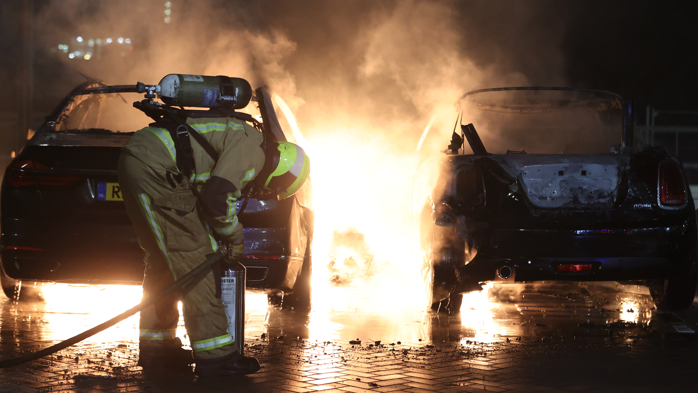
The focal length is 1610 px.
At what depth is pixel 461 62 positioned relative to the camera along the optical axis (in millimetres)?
23906

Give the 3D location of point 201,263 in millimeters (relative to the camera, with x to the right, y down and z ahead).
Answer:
(-716, 323, 7809)

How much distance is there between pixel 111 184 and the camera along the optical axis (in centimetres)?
995

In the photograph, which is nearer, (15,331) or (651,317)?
(15,331)

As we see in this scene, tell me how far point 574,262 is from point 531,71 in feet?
68.5

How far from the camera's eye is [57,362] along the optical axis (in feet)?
27.0

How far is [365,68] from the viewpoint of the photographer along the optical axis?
30.9 m

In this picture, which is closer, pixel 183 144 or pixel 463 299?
pixel 183 144

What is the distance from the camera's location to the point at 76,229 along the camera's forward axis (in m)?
9.95

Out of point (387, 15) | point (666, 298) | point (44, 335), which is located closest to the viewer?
point (44, 335)

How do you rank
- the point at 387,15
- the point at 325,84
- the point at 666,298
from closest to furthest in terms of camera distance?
the point at 666,298, the point at 387,15, the point at 325,84

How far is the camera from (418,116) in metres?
24.4

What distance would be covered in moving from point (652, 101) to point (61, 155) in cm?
5265

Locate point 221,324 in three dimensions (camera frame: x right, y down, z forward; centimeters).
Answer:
(-62, 62, 786)

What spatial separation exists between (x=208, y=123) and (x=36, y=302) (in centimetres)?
530

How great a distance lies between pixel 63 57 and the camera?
55.4 m

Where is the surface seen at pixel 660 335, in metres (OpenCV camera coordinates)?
(2.00, 0.89, 10.34)

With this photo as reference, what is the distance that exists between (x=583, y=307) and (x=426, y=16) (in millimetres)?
15791

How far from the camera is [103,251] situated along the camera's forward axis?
9953mm

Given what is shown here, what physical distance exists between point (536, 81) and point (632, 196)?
19009 mm

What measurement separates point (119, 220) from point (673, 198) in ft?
12.1

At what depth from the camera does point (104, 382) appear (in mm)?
7391

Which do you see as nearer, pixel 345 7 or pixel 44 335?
pixel 44 335
